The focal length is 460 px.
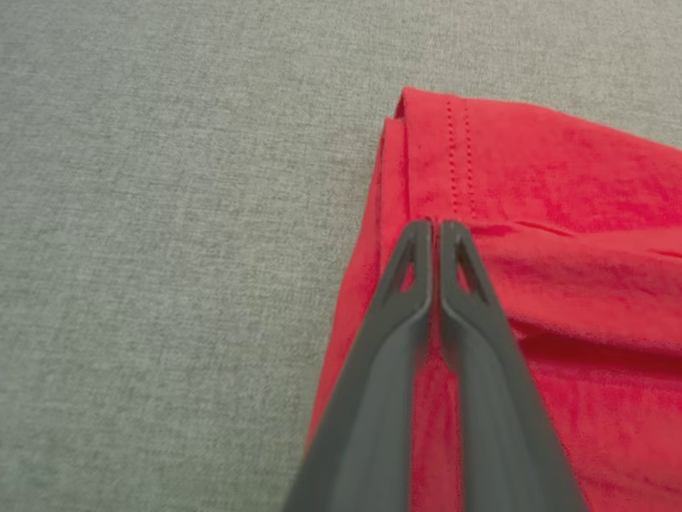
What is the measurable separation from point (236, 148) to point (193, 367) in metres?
0.071

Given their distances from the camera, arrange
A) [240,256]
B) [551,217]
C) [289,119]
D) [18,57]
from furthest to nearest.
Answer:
[18,57]
[289,119]
[240,256]
[551,217]

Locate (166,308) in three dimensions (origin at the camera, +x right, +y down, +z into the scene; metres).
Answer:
(-0.047, 0.014, 0.135)

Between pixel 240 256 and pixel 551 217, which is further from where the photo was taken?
pixel 240 256

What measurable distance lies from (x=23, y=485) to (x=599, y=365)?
141mm

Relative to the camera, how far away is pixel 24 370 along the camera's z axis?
0.130 metres

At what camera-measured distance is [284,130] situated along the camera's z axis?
16.0 centimetres

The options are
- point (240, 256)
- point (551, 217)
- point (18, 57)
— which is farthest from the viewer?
point (18, 57)

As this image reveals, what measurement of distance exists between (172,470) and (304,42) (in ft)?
0.504

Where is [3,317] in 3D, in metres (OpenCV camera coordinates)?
(-0.089, 0.016, 0.137)

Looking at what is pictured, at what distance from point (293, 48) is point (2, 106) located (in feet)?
0.338

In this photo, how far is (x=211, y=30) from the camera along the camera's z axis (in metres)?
0.188

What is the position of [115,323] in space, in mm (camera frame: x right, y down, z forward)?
(-59, 17, 134)

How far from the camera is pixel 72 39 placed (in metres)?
0.187

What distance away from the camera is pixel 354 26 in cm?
18.8

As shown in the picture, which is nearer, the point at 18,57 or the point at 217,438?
the point at 217,438

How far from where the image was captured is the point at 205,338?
0.430 ft

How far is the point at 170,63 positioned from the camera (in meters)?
0.178

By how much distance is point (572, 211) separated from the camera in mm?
119

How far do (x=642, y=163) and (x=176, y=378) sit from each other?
0.144m

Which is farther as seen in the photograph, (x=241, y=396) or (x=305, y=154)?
(x=305, y=154)

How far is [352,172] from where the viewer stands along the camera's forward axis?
151 millimetres

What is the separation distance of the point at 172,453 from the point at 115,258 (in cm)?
5.6
